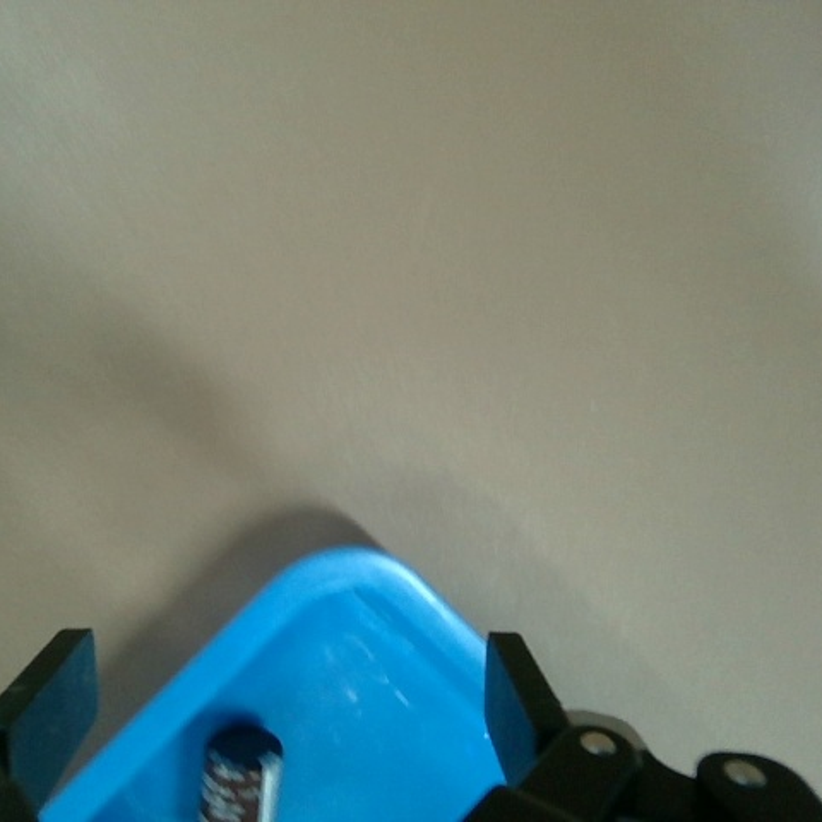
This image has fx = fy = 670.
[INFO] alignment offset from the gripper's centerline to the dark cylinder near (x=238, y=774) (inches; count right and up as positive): (-0.9, -2.5)
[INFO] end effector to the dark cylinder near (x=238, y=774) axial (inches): 2.2
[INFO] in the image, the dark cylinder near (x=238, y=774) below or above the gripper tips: below
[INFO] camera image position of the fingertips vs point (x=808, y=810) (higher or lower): higher
